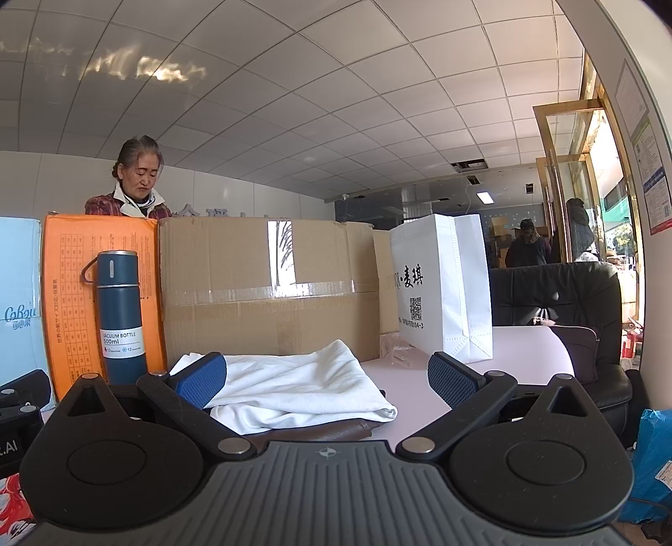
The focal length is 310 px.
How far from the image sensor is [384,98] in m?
2.521

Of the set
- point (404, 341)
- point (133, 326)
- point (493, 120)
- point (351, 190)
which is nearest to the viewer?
point (133, 326)

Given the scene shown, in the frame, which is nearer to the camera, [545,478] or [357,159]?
[545,478]

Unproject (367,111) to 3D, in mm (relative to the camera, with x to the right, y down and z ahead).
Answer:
(410, -1670, 2773)

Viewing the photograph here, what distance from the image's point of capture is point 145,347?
432 mm

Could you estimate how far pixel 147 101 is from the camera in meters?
2.045

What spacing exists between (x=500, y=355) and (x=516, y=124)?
135.63 inches

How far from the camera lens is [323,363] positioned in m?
0.438

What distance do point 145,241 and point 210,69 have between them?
7.130 feet

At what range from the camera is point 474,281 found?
51.8 cm

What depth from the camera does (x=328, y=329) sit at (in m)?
0.592

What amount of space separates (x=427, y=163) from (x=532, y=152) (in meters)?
1.572

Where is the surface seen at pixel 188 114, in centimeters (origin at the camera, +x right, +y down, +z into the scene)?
(-128.8, -155.1, 242.9)

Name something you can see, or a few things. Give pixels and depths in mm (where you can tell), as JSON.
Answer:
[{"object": "white garment", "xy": [294, 387]}, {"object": "white paper bag", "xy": [441, 290], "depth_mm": 516}, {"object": "black chair", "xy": [555, 303], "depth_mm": 1315}, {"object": "brown garment", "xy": [336, 429], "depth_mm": 268}]

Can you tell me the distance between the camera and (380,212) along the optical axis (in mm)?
5385

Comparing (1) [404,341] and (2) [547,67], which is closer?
(1) [404,341]

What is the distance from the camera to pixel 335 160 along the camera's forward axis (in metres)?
3.933

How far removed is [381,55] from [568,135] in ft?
6.885
